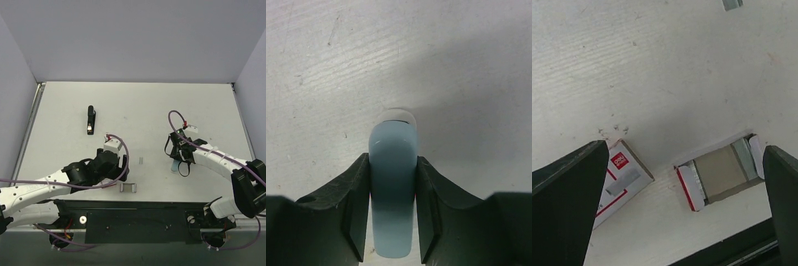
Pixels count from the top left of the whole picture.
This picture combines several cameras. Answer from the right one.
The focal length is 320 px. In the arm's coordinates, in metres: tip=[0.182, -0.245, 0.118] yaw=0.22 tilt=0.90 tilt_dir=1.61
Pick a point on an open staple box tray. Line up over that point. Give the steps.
Open staple box tray: at (717, 174)
Where the gripper would land: (661, 134)
Error right in the image ≈ 0.043 m
Error up in the image ≈ -0.031 m
Image right, in the arm's axes = (cos(yaw), sin(yaw)) = (cos(0.22), sin(0.22)) = (0.976, 0.218)
Image up, in the arm's axes = (-sin(yaw), cos(yaw)) = (-0.218, 0.976)
Move = error right * image right + error up * image up = 0.043 * (0.976, 0.218) + (-0.031) * (-0.218, 0.976) = (0.049, -0.021) m
Goal = tip + move = (0.182, -0.245) + (0.049, -0.021) = (0.231, -0.266) m
Distance to move = sqrt(0.049^2 + (-0.021)^2) = 0.053 m
Lined up before moving (within 0.02 m)? 0.053 >= 0.02, so no
